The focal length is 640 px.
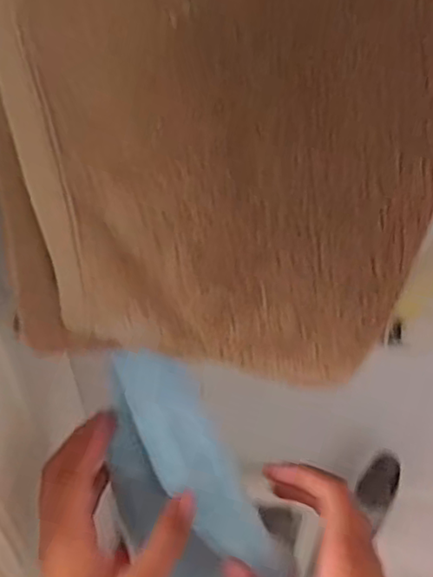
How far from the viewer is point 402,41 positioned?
20.5 cm

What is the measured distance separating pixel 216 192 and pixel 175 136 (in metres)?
0.027

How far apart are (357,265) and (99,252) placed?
10.7 cm

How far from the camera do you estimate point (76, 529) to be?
1.127 ft

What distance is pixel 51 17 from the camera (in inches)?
8.33

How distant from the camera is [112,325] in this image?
0.984ft

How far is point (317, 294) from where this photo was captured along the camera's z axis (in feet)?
0.889

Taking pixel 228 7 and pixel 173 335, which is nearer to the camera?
pixel 228 7

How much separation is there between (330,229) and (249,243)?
34 millimetres

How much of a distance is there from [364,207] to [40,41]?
0.124 m

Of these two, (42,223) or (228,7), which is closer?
(228,7)

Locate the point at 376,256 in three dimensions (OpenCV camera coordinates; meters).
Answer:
(0.064, -0.013, 0.253)

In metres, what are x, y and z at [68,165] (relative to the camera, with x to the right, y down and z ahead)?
(-0.054, -0.045, 0.249)

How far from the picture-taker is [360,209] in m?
0.244

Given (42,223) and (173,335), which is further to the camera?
(173,335)

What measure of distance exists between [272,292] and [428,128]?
9.4 cm

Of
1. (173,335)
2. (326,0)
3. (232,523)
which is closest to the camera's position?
(326,0)

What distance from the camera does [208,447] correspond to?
0.378 m

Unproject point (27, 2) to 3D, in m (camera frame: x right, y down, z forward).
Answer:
(-0.057, -0.087, 0.210)

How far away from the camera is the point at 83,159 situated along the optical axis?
246mm

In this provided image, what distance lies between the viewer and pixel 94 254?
0.275m

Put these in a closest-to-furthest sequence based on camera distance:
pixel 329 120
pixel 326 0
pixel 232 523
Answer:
1. pixel 326 0
2. pixel 329 120
3. pixel 232 523
